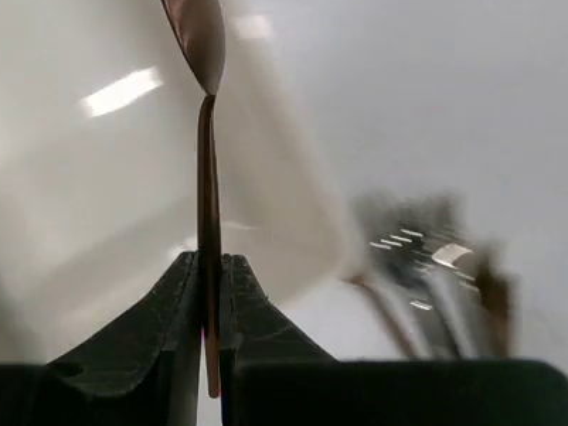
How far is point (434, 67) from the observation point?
384 millimetres

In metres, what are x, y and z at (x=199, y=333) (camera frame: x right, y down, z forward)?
(-0.019, 0.026, 0.121)

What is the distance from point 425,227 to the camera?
1.286ft

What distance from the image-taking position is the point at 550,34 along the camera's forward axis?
0.419 meters

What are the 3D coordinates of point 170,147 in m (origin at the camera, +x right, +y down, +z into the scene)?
(-0.066, -0.038, 0.316)

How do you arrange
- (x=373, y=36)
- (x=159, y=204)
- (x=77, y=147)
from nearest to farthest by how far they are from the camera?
(x=77, y=147) → (x=159, y=204) → (x=373, y=36)

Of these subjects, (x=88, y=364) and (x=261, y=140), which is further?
(x=261, y=140)

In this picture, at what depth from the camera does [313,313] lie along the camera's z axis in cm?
36.9

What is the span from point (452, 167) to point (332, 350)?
152 millimetres

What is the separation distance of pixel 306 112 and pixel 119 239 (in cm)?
14.0

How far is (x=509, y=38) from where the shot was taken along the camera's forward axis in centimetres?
40.6

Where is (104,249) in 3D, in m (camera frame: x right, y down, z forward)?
(-0.102, 0.021, 0.307)

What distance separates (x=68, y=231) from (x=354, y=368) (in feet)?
0.956

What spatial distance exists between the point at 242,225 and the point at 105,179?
8.8cm

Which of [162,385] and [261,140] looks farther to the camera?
[261,140]

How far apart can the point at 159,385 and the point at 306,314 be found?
0.996 ft

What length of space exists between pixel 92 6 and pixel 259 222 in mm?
158

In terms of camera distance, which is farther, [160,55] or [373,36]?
[373,36]

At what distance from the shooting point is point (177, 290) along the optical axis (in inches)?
4.36

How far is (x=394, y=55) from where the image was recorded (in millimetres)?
371

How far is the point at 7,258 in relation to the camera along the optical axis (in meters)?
0.281

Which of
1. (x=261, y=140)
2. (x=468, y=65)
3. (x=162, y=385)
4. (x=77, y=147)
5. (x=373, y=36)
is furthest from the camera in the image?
(x=468, y=65)

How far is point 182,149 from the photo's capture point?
0.319m
